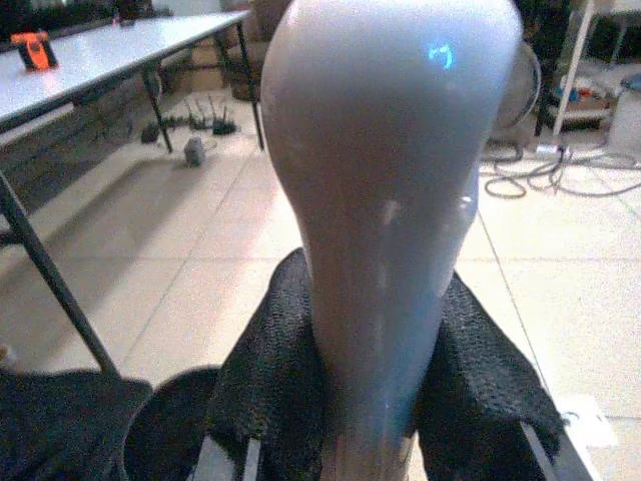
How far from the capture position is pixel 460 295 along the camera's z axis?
0.071 m

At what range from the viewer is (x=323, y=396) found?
64 mm

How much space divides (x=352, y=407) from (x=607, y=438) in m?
0.976

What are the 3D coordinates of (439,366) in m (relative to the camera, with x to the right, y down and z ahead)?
(0.018, 0.019, 0.063)

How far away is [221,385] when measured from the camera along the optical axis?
0.060 m

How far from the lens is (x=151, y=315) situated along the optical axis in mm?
1160

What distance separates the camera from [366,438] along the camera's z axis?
0.067 metres

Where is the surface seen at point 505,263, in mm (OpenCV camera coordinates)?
(536, 61, 1197)

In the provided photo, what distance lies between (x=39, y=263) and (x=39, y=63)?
53.2cm

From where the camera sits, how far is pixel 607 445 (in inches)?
30.71

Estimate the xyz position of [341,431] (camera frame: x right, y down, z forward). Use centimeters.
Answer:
(0.3, 3.2, 6.8)

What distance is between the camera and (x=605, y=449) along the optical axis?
2.545 feet

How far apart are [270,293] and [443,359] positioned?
30mm

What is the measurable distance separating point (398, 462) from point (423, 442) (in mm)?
11

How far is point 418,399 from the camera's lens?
0.066 meters

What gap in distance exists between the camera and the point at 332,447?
71mm

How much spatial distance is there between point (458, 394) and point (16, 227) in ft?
2.912

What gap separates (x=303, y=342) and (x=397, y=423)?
21 millimetres
